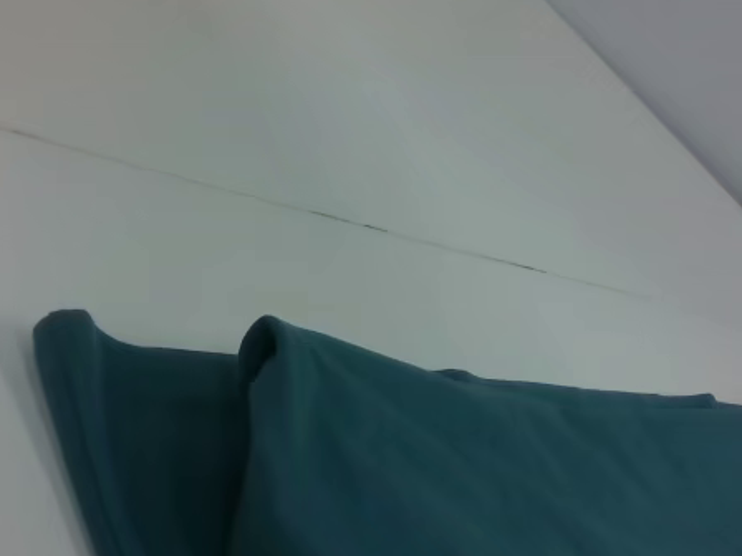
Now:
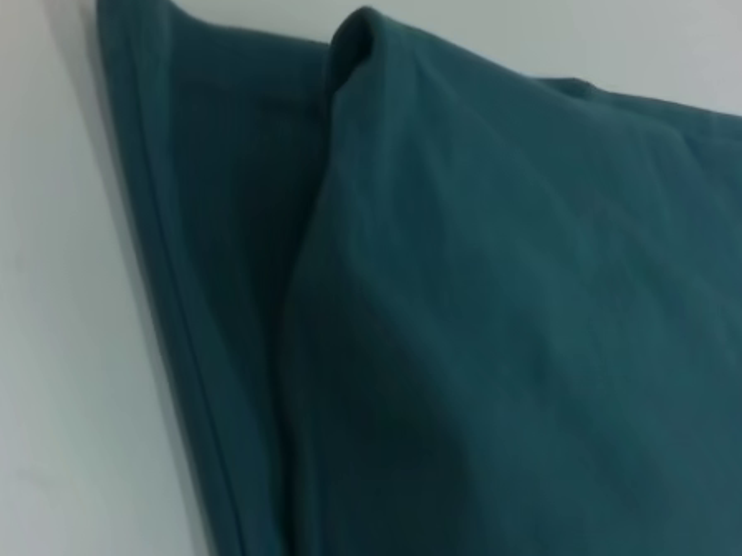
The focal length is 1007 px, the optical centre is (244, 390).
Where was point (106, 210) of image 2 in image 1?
[55, 505]
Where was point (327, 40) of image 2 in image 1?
[234, 351]
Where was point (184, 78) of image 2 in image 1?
[116, 389]
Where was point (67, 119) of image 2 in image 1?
[14, 431]
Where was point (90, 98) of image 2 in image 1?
[33, 412]
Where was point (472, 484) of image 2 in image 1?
out of view
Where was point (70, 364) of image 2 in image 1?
out of view
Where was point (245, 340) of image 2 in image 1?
out of view
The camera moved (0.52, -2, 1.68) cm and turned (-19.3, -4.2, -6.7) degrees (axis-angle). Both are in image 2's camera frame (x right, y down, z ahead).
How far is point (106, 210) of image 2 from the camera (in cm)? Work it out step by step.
Match in image 1: (55, 505)
Lens distortion: small
Corrected for the turn = (55, 505) rotated by (19.3, 4.2, 6.7) degrees = (136, 144)
Shift in y = 144 - 210 = -66 px
Pixels from centre = 144 - 390 = -246 px
Depth = (focal length * move down - pixels from centre * move ahead) / shift = (1007 * (-2) - (-246) * 1.68) / (-66) = (-2014 - (-413.28)) / (-66) = -1600.72 / (-66) = 24.3 cm
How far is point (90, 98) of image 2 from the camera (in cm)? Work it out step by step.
Match in image 1: (33, 412)
Lens distortion: small
Corrected for the turn = (33, 412) rotated by (19.3, 4.2, 6.7) degrees = (120, 42)
Shift in y = 42 - 98 = -56 px
Pixels from centre = 42 - 390 = -348 px
Depth = (focal length * move down - pixels from centre * move ahead) / shift = (1007 * (-2) - (-348) * 1.68) / (-56) = (-2014 - (-584.64)) / (-56) = -1429.36 / (-56) = 25.5 cm
